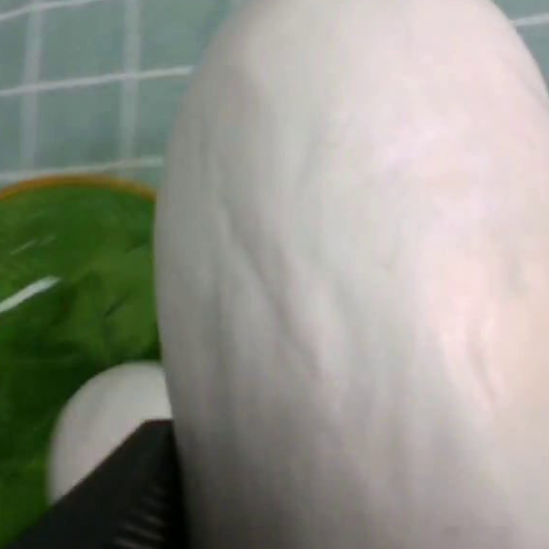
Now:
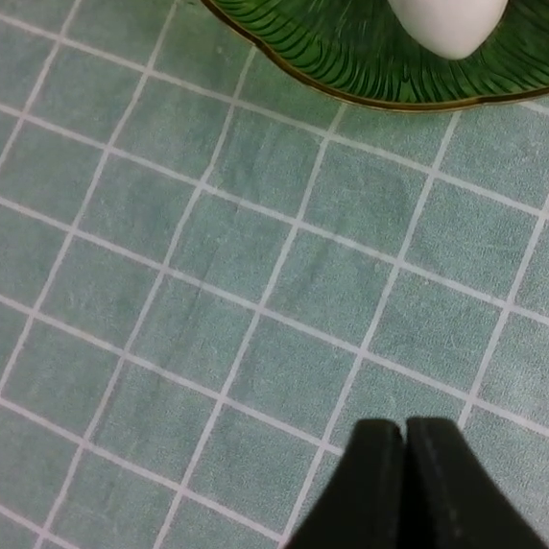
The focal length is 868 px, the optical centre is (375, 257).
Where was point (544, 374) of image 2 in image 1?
out of view
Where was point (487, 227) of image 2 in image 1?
out of view
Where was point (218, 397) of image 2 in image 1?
out of view
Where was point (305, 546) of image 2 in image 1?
on the gripper
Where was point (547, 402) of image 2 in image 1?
out of view
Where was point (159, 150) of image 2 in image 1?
out of view
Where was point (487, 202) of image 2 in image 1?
out of view
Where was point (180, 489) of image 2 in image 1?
out of view
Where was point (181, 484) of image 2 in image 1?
out of view
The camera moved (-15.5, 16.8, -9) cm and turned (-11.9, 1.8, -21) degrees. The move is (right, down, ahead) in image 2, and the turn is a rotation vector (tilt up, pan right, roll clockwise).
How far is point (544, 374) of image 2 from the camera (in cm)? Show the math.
In image 1: out of view, so can't triangulate
Depth by eye ≈ 33.8 cm
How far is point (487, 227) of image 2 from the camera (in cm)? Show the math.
In image 1: out of view, so can't triangulate
Depth by eye ≈ 35.3 cm
